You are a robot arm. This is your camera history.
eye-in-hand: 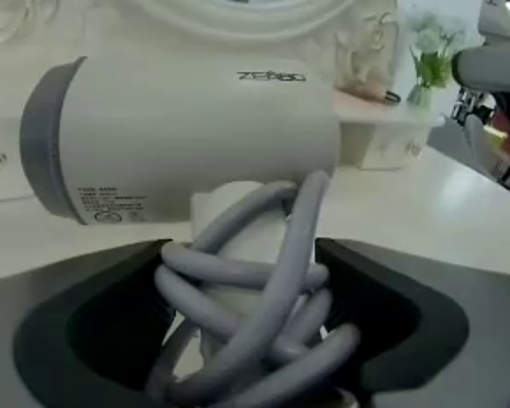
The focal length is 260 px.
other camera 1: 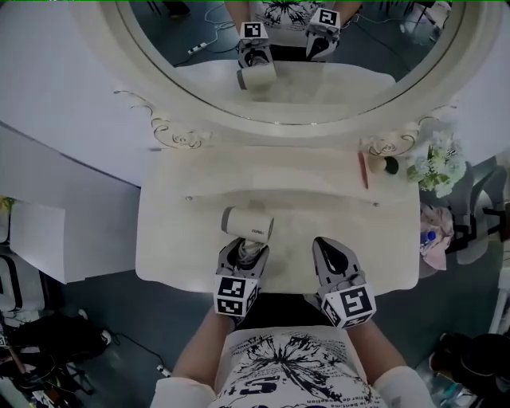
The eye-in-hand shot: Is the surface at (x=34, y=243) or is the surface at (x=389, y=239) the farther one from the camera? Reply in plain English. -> Of the surface at (x=34, y=243) and the surface at (x=389, y=239), the more remote from the camera is the surface at (x=389, y=239).
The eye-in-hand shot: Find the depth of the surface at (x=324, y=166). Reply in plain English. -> From the lens, the surface at (x=324, y=166) is about 9.8cm away.
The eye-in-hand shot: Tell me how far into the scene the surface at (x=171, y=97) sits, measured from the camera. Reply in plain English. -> The surface at (x=171, y=97) appears at a camera distance of 8.0cm.
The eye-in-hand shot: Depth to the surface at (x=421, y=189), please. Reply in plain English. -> The surface at (x=421, y=189) has a depth from the camera of 36.1cm.
